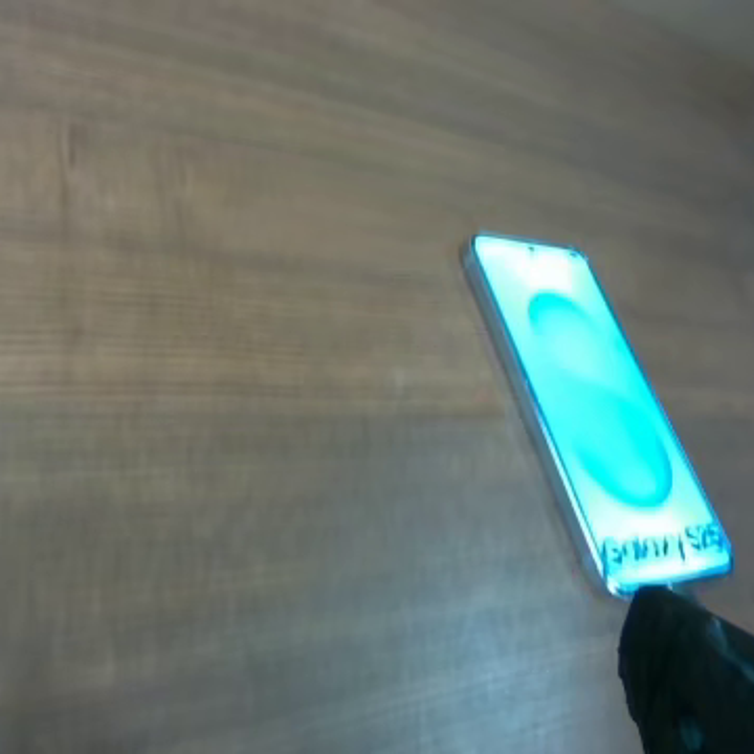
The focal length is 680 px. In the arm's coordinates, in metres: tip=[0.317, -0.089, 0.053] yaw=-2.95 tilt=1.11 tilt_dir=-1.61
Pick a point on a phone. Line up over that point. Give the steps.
Phone: pixel (650, 537)
Spot straight below the gripper: (164, 695)
Error right in the image ≈ 0.161 m
Error up in the image ≈ 0.062 m
Image right, in the arm's axes = (cos(yaw), sin(yaw)) = (cos(-2.95), sin(-2.95)) = (-0.982, -0.190)
Image up, in the arm's axes = (-sin(yaw), cos(yaw)) = (0.190, -0.982)
Move = error right * image right + error up * image up = 0.161 * (-0.982, -0.190) + 0.062 * (0.190, -0.982) = (-0.146, -0.091) m
Target = tip + move = (0.317, -0.089) + (-0.146, -0.091) = (0.171, -0.180) m
Length of the move = sqrt((-0.146)^2 + (-0.091)^2) = 0.172 m
Lined up to begin with (within 0.02 m)? 0.172 >= 0.02, so no
